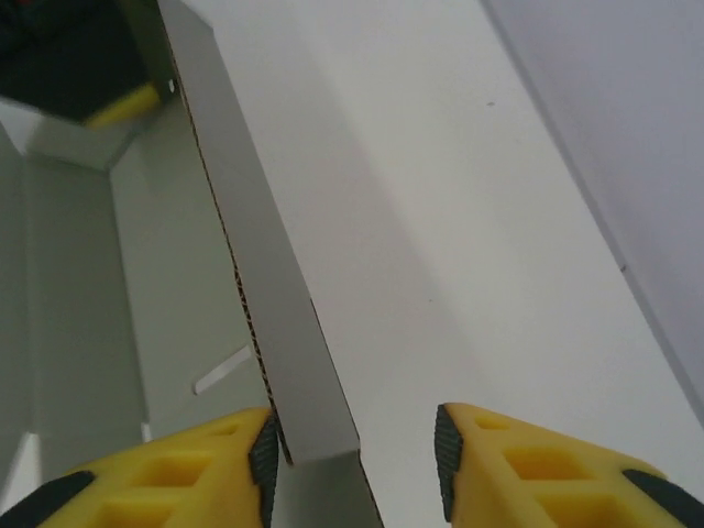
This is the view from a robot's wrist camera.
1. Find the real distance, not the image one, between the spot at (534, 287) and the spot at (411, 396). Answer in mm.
About 147 mm.
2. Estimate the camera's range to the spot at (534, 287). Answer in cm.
Estimated at 36.5 cm.
